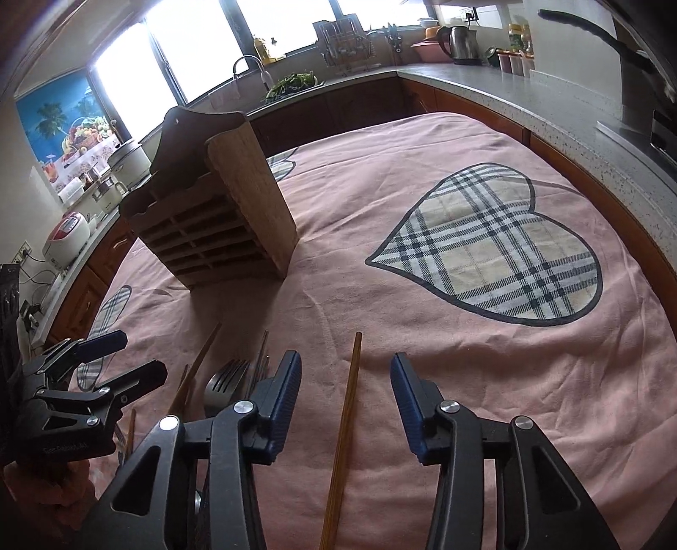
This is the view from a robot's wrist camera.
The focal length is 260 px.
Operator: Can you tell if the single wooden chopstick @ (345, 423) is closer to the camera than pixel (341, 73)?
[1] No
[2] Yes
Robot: [2]
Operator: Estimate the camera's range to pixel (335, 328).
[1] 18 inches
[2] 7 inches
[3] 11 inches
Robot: [2]
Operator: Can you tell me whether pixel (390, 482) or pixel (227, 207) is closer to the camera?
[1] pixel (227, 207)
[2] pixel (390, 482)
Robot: [2]
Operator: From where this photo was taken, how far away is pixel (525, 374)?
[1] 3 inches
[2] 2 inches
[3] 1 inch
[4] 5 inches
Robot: [4]
